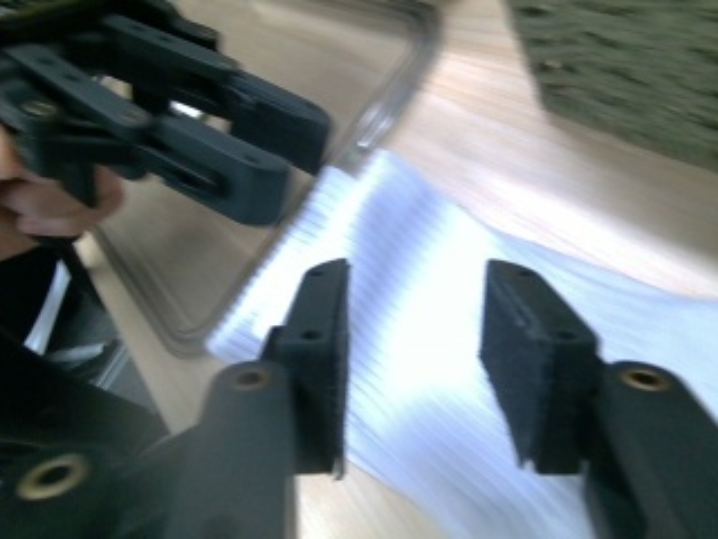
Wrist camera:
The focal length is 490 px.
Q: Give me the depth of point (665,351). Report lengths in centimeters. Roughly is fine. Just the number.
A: 13
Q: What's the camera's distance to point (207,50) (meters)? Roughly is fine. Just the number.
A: 0.18
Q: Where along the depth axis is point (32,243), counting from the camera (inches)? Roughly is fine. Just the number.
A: 9
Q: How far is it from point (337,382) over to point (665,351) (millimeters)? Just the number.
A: 102
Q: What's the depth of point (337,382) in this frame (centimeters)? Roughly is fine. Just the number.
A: 7
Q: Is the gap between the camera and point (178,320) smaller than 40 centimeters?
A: yes
